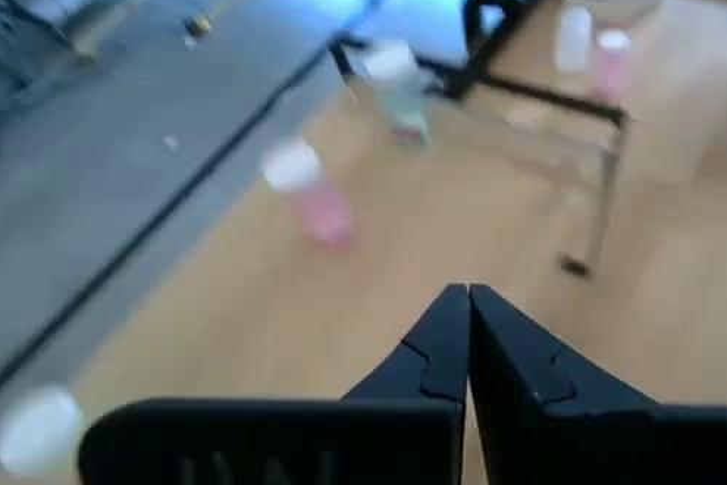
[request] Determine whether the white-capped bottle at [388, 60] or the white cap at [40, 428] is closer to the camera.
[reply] The white cap
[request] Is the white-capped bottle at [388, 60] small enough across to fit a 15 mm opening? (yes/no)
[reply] No
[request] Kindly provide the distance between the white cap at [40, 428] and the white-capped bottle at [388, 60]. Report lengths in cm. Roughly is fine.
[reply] 22 cm
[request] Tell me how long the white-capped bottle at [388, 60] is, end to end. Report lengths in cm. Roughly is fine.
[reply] 7 cm
